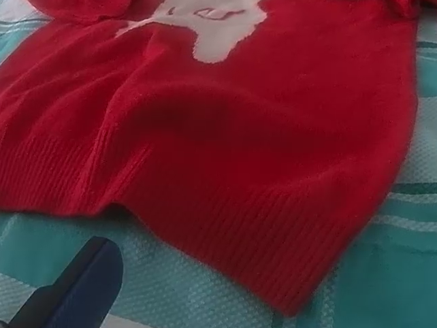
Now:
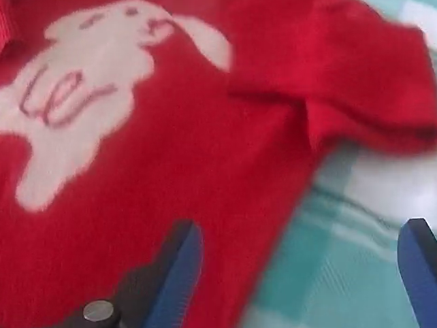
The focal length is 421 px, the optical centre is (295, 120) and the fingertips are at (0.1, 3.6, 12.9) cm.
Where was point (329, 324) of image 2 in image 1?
out of view
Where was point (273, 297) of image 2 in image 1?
[432, 89]
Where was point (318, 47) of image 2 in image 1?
out of view
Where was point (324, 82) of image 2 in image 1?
out of view
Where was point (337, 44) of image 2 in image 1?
out of view
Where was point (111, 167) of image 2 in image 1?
[269, 36]
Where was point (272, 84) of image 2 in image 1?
out of view
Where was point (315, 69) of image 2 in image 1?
out of view
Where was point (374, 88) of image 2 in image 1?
out of view
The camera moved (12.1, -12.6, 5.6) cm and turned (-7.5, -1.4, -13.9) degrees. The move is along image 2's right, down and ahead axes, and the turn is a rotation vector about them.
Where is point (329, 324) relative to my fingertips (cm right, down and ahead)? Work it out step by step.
Same point in image 1: out of view, so can't triangulate
Depth ~ 20.8 cm
Right of the camera ~ 1.8 cm
Down from the camera ~ 11.0 cm
Offset = (right, down, depth) - fingertips = (1.8, 11.0, 20.8) - (0.1, 3.6, 12.9) = (1.7, 7.4, 7.9) cm
Would closing now pinch that exact spot? no
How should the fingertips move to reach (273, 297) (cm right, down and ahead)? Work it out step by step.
Same point in image 1: (432, 89)
Lens distortion: large, but it mostly cancels out here
Without the rotation = (432, 89) rotated by (7.5, 1.4, 13.9) degrees = (456, 69)
Disparity in y = 69 - 297 = -228 px
Pixels from centre = 69 - 120 = -51 px
Depth = (focal length * move down - pixels from centre * move ahead) / disparity = (421 * (-12.6) - (-51) * 5.6) / (-228) = (-5304.6 - (-285.6)) / (-228) = -5019 / (-228) = 22.0 cm
Right of the camera ~ -1.3 cm
Down from the camera ~ 9.8 cm
Offset = (right, down, depth) - fingertips = (-1.3, 9.8, 22.0) - (0.1, 3.6, 12.9) = (-1.4, 6.2, 9.1) cm
Would closing now pinch that exact spot? no
